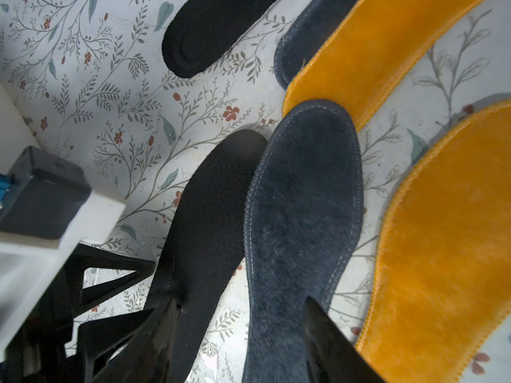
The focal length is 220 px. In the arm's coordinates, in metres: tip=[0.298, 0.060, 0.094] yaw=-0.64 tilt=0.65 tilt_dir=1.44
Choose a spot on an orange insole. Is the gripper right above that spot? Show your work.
Orange insole: pixel (459, 231)
Where the gripper would land: (277, 267)
Gap right in the picture ≈ 0.111 m
Gap up in the picture ≈ 0.029 m
Picture right, in the arm's axes = (cos(yaw), sin(yaw)) = (cos(-0.64), sin(-0.64)) = (0.802, -0.597)
Picture up, in the arm's axes = (-sin(yaw), cos(yaw)) = (0.597, 0.802)
Move = gap right · picture right + gap up · picture up = 0.111 · (0.802, -0.597) + 0.029 · (0.597, 0.802) = (0.106, -0.043) m
Target = tip + move = (0.298, 0.060) + (0.106, -0.043) = (0.404, 0.017) m
Length of the move = √(0.106² + (-0.043)²) = 0.114 m
Lined up (within 0.02 m)? 0.114 ≥ 0.02, so no
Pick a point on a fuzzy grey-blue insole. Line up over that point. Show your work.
Fuzzy grey-blue insole: pixel (302, 198)
Where the gripper would land: (277, 267)
Gap right in the picture ≈ 0.020 m
Gap up in the picture ≈ 0.049 m
Picture right, in the arm's axes = (cos(yaw), sin(yaw)) = (cos(-0.64), sin(-0.64)) = (0.802, -0.597)
Picture up, in the arm's axes = (-sin(yaw), cos(yaw)) = (0.597, 0.802)
Move = gap right · picture right + gap up · picture up = 0.020 · (0.802, -0.597) + 0.049 · (0.597, 0.802) = (0.045, 0.027) m
Target = tip + move = (0.298, 0.060) + (0.045, 0.027) = (0.343, 0.087) m
Length of the move = √(0.045² + 0.027²) = 0.052 m
Lined up to begin with (within 0.02 m)? 0.052 ≥ 0.02, so no
